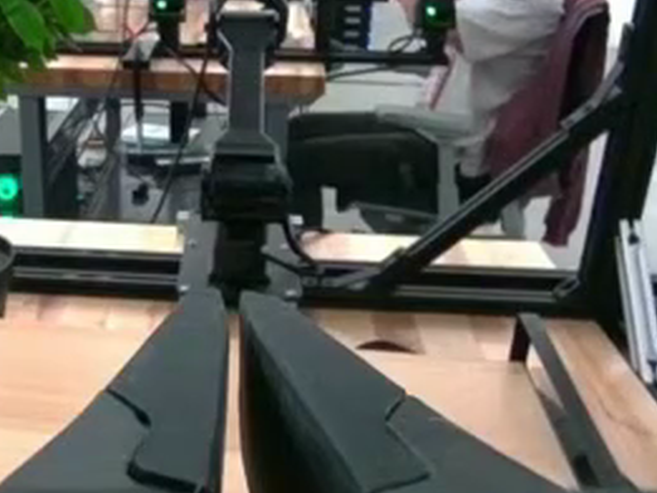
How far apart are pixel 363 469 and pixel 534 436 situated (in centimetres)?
41.8

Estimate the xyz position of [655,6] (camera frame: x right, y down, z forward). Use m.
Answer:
(0.278, -0.210, 0.759)

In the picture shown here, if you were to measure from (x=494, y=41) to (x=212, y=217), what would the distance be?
111.8 centimetres

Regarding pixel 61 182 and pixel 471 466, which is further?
pixel 61 182

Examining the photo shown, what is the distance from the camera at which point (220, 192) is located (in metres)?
0.807

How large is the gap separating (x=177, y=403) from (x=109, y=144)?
113.70 inches

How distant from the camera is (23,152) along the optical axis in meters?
1.950

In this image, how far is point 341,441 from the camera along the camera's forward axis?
2.73 inches

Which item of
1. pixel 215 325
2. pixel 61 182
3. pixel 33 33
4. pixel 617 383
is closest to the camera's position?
pixel 215 325

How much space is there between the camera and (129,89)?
1.776 m

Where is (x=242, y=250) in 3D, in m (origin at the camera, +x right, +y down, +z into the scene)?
(-0.090, 0.003, 0.841)

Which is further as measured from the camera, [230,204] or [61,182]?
[61,182]

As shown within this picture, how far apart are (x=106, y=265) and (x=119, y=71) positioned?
3.249 feet

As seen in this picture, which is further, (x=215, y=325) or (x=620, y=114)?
(x=620, y=114)

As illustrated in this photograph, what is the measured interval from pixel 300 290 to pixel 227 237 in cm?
9.3

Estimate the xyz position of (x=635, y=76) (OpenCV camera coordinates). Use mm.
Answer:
(270, -155, 788)

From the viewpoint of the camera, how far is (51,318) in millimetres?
792

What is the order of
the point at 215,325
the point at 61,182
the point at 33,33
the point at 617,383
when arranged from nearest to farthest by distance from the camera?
the point at 215,325 < the point at 33,33 < the point at 617,383 < the point at 61,182

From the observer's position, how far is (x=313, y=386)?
0.079 metres

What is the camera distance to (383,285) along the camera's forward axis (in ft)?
2.889

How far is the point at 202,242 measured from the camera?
2.967 ft

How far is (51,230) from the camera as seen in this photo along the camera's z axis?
964 mm

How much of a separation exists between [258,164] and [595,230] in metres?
0.336
